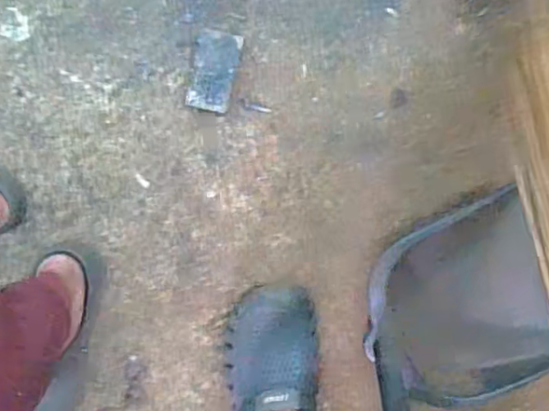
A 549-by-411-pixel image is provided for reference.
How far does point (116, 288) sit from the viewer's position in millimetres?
840

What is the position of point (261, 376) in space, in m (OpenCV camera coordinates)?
(-0.017, 0.228, 0.801)

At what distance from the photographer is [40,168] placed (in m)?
0.819

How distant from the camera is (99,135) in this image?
0.813 meters

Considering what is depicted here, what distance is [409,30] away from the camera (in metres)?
0.803

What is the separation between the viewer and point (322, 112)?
32.02 inches

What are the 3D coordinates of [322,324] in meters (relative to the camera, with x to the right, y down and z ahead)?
(0.069, 0.171, 0.862)

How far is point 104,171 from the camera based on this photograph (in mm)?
817

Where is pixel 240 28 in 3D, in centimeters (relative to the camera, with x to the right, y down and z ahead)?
(-4.4, -23.3, 79.4)

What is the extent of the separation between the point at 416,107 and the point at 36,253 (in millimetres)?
565

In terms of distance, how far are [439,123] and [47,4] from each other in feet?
1.806

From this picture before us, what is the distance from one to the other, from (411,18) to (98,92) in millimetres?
429

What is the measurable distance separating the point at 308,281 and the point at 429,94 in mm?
309

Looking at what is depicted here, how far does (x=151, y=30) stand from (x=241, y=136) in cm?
18.3

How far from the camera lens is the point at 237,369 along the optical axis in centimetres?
81.5

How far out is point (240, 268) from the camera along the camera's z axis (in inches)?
33.33

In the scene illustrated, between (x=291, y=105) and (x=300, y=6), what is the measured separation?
12.9 centimetres

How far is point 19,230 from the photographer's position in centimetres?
82.0
